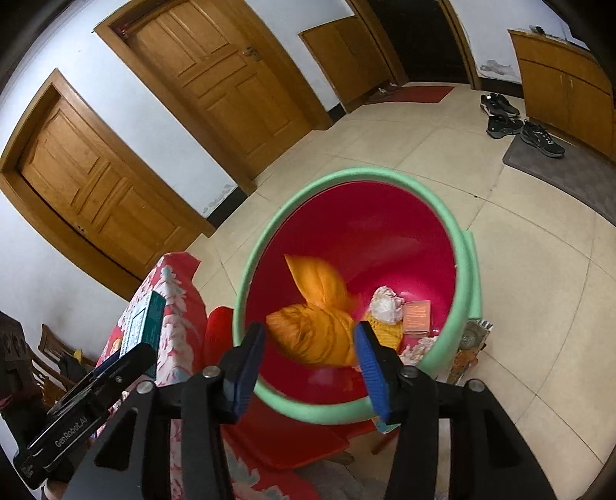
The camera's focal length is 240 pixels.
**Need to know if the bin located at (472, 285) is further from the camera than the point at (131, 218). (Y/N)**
N.

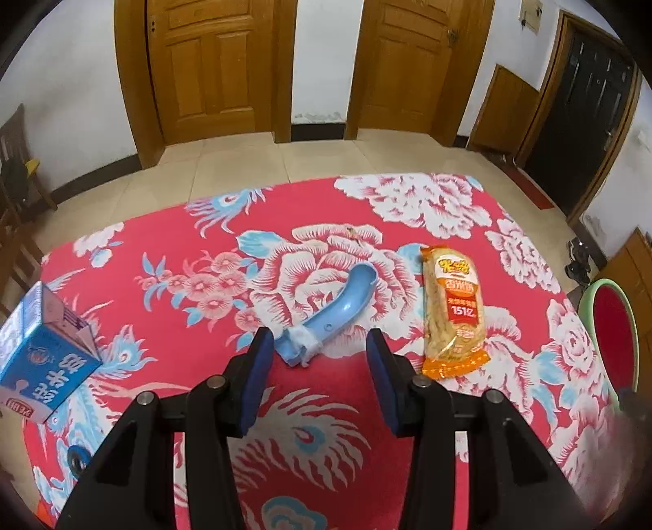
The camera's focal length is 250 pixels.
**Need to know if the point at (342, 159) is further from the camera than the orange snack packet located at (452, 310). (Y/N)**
Y.

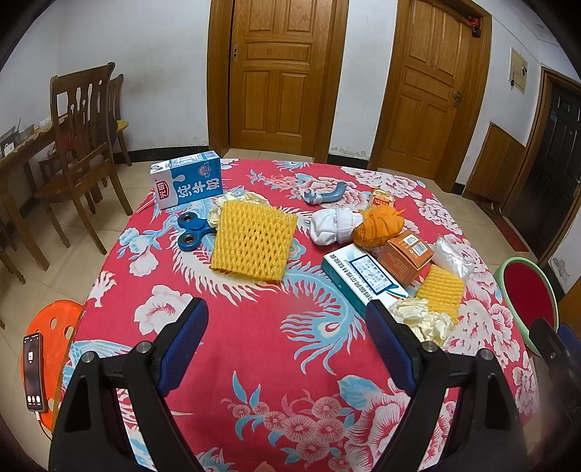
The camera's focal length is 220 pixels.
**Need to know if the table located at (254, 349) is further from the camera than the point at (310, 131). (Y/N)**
N.

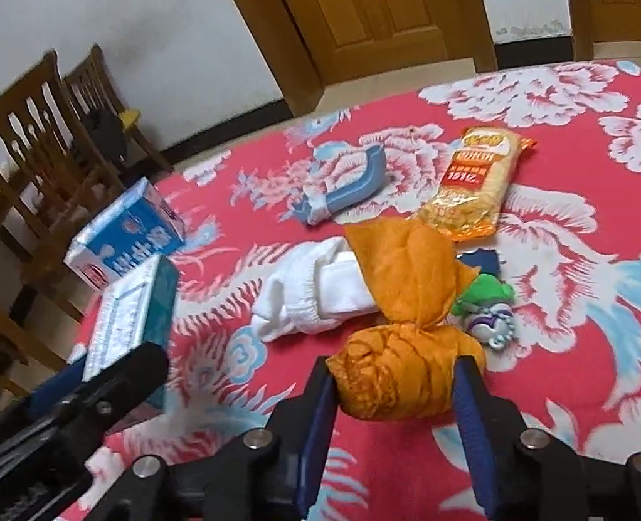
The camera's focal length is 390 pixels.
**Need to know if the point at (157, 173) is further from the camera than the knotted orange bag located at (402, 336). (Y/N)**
Y.

